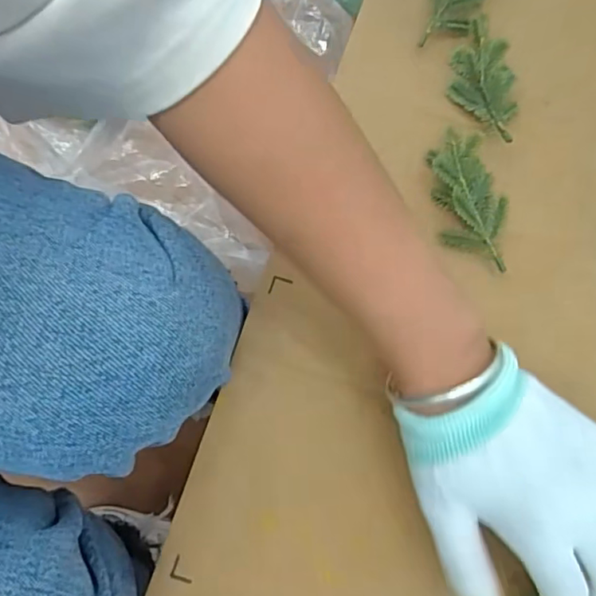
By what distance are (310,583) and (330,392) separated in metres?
0.108

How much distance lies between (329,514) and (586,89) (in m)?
0.342

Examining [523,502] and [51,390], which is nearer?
[51,390]

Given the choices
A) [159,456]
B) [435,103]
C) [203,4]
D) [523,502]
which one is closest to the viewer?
[203,4]

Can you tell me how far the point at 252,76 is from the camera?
0.722 feet

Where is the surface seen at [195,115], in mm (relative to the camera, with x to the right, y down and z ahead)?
(-44, -79, 236)

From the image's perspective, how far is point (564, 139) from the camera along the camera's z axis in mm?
377

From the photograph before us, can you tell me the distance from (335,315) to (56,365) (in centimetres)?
18.5

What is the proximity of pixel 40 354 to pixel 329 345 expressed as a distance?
18.5cm

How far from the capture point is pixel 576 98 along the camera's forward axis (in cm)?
38.8

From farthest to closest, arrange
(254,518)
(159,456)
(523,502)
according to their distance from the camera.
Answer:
(159,456), (254,518), (523,502)

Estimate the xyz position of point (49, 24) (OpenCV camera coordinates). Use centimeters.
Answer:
(-9.2, -10.2, 20.3)

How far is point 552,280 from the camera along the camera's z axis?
352 mm

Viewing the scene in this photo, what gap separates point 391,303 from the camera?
269mm

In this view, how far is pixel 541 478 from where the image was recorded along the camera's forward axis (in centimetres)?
25.4

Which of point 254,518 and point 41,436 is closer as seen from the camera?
point 41,436

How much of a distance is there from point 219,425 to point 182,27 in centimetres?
21.3

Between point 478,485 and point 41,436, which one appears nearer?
point 41,436

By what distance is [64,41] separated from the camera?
212 millimetres

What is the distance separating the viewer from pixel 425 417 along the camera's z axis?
0.268m

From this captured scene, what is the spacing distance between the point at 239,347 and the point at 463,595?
177mm

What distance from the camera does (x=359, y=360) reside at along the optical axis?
33.6cm

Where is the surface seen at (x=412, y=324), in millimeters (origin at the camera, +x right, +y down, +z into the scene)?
(57, 13, 271)
